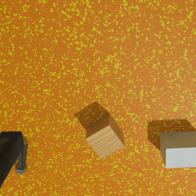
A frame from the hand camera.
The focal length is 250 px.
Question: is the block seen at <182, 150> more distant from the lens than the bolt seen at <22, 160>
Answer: No

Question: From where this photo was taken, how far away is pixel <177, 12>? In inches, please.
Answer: 8.7 in

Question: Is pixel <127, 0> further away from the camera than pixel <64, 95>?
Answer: No

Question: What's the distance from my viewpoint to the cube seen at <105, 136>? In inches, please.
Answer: 9.4 in

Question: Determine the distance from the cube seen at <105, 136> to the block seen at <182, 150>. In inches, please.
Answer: 3.0 in

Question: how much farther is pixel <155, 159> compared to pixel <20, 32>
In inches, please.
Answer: 1.7 in

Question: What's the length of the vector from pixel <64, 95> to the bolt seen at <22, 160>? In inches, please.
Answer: 3.5 in

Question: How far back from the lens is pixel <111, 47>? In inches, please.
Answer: 9.2 in

